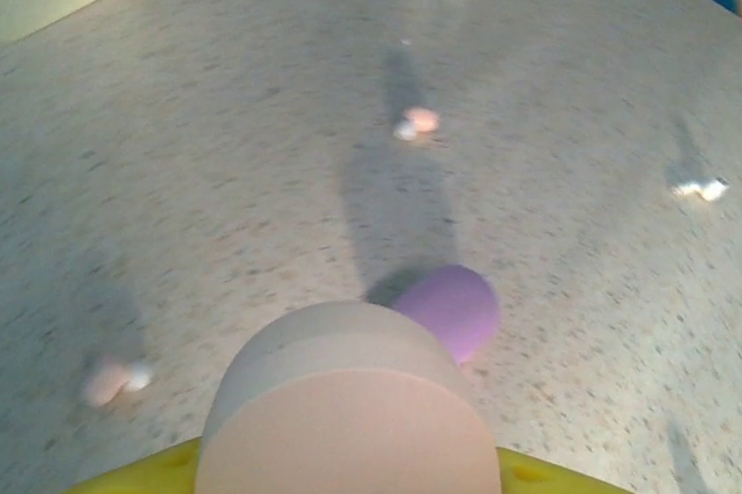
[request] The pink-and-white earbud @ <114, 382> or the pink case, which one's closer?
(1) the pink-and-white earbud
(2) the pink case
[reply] 2
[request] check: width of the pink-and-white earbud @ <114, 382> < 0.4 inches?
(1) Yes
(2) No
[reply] 2
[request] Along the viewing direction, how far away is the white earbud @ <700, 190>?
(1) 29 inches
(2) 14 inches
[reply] 2
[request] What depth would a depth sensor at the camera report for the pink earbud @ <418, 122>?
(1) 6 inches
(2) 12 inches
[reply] 2
